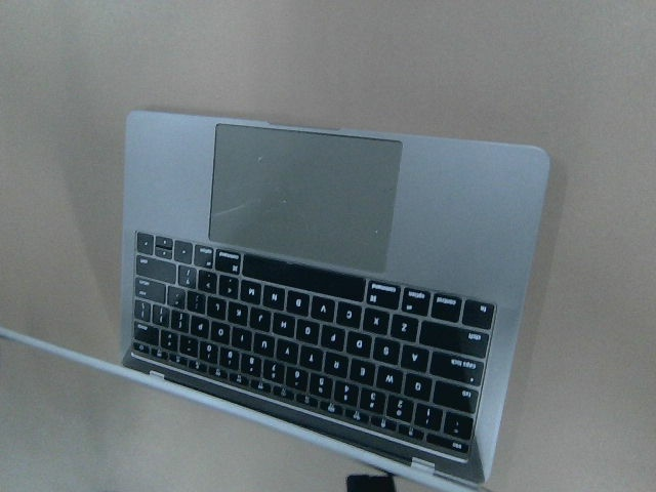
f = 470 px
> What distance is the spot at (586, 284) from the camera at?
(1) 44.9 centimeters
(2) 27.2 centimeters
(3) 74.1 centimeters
2
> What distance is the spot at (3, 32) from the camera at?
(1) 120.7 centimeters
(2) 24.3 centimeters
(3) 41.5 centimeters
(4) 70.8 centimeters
3
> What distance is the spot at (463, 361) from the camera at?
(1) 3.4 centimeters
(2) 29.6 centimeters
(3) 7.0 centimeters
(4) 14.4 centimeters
2
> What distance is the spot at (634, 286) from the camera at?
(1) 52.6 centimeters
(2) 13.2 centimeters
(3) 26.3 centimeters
3
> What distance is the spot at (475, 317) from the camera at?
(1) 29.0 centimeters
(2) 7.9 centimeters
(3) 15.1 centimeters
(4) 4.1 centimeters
1
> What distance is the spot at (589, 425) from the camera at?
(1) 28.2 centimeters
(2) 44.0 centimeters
1
